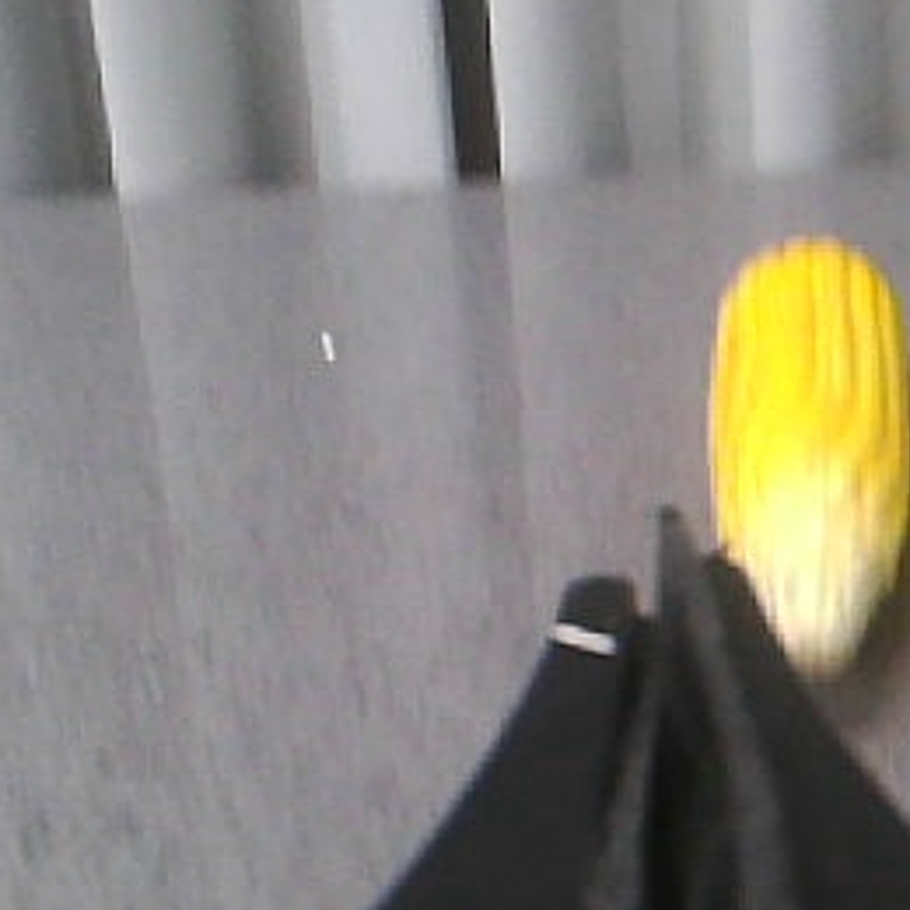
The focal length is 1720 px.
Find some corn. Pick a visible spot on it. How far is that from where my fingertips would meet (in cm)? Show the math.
Where the fingertips would meet: pixel (677, 701), depth ≈ 11.7 cm
Corn: pixel (810, 355), depth ≈ 42.1 cm
Forward = object depth - fingertip depth = 42.1 - 11.7 = 30.4 cm
Right of the fingertips ≈ 4.0 cm
Down from the fingertips ≈ -0.1 cm
Distance = √(forward² + right² + down²) = √(30.4² + 4.0² + (-0.1)²) = 30.7 cm
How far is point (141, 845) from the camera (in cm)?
32.1
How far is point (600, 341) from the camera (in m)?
0.566
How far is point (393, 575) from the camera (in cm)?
41.7
